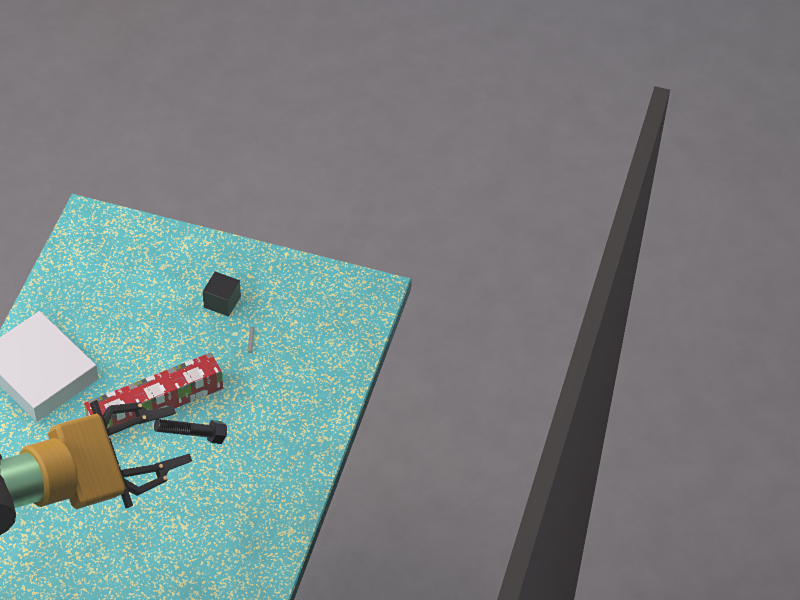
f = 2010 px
### What's the z-distance of the box at (42,366) from the camera (metres)? Format: JSON
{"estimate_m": 2.76}

### From the camera's point of view, is the cube at (221,293) or the bolt at (210,431) farther away? Format: JSON
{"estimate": "cube"}

### distance camera pixel (47,376)
[metres] Format: JSON
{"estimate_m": 2.75}

### Give an estimate of the distance between pixel (213,85) and the bolt at (210,431). [metres] Format: JSON
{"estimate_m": 2.12}

### Roughly how far is pixel (47,376) from the cube at (221,293) in the actual scene (metres)? Format: JSON
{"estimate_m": 0.27}

